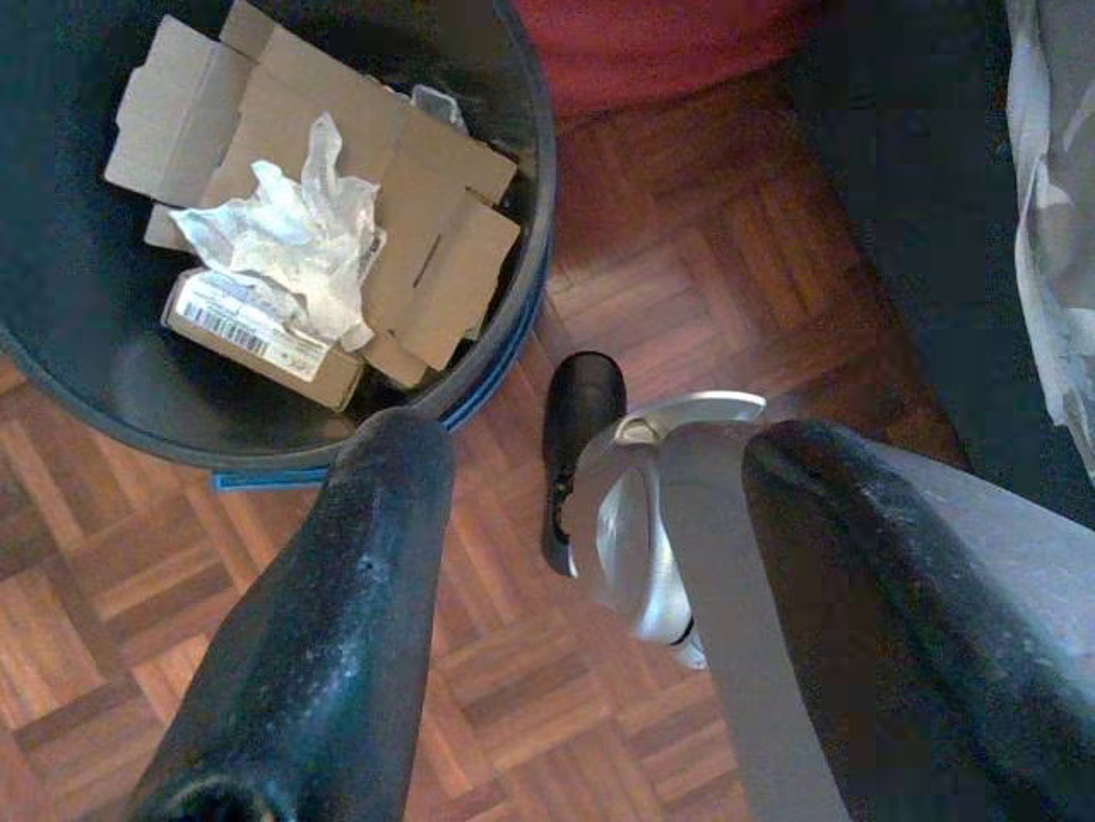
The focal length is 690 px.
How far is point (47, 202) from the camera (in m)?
0.378
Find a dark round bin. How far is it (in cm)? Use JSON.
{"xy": [86, 286], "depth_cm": 39.1}
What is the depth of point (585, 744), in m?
0.651
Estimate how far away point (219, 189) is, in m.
0.448
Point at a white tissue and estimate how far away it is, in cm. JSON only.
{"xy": [310, 238], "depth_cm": 46.4}
